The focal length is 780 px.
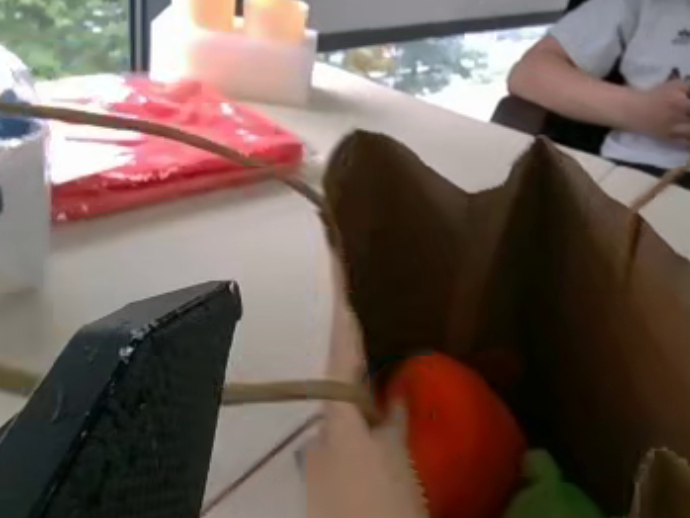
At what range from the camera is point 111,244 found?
489mm

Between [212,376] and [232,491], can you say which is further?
[232,491]

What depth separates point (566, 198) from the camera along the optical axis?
10.81 inches

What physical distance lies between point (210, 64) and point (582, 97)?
51.6cm

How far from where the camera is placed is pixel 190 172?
549mm

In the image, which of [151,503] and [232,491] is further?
[232,491]

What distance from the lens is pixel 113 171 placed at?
518mm

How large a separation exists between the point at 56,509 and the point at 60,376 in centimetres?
1.5

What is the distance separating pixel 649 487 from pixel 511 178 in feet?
0.579

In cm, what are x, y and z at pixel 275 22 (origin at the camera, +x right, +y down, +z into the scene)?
(-6.3, -22.0, 73.7)

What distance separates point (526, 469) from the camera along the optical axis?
256mm

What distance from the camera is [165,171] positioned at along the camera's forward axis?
0.535m

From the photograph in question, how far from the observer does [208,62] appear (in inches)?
28.60

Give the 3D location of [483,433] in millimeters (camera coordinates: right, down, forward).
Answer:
(45, 57, 251)

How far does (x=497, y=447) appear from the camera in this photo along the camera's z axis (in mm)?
252

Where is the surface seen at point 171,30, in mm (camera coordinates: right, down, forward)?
(-157, -209, 735)

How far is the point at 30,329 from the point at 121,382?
1.169ft

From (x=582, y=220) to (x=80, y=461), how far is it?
0.759ft

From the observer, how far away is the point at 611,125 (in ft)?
3.230

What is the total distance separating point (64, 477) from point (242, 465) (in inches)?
10.55
